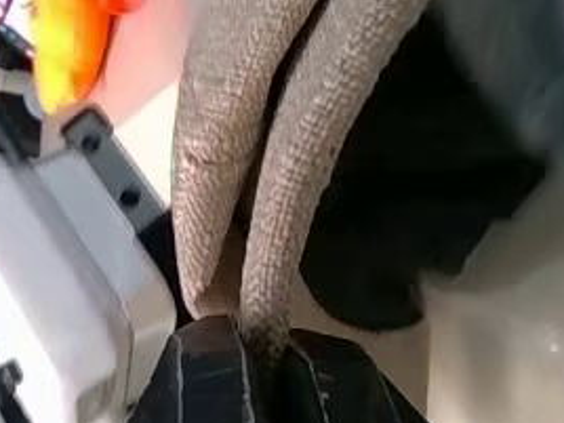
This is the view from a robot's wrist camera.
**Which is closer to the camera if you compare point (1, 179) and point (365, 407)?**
point (365, 407)

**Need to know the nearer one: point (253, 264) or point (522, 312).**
point (253, 264)

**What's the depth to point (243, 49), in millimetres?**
93

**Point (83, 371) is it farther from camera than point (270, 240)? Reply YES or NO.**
YES

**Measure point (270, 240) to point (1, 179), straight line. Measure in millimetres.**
78

